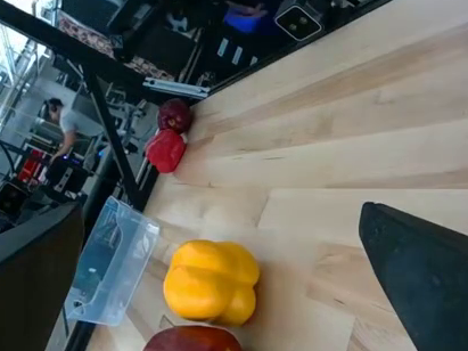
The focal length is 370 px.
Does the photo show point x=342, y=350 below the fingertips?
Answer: Yes.
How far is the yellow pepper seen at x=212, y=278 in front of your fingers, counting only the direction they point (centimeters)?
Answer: About 15.1 cm.
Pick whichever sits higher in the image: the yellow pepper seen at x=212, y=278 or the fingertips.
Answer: The fingertips.
